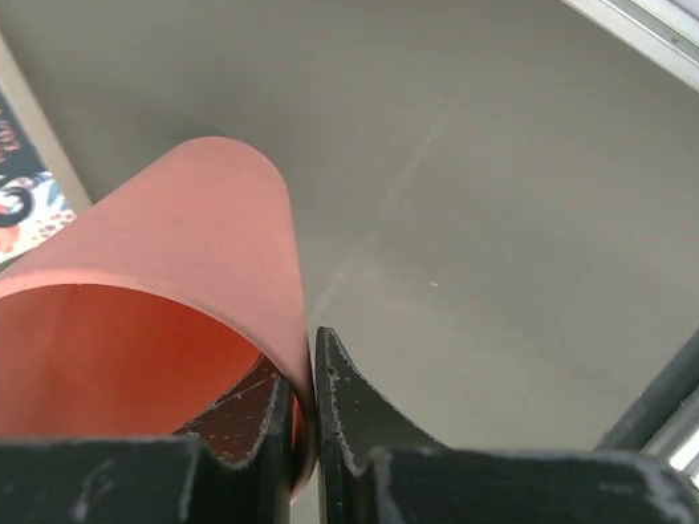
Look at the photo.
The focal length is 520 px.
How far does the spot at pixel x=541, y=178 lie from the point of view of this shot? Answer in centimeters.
The camera is 26.6 cm from the spot at pixel x=541, y=178.

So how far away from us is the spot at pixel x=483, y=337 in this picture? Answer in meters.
Close to 0.287 m.

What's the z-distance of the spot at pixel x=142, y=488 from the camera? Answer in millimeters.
Depth: 31 mm.

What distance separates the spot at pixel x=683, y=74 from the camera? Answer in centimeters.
That's 25.6 cm.

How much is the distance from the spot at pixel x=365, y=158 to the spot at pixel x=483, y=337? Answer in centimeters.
I'd say 11.6 cm.

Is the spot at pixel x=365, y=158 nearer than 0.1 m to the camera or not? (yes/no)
No.

